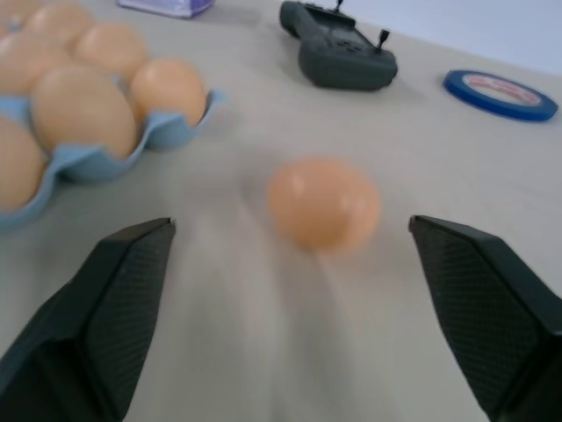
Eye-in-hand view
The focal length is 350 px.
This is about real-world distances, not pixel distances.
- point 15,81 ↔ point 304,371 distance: 19.5 cm
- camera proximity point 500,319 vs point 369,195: point 500,319
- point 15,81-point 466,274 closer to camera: point 466,274
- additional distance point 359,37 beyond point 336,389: 28.7 cm
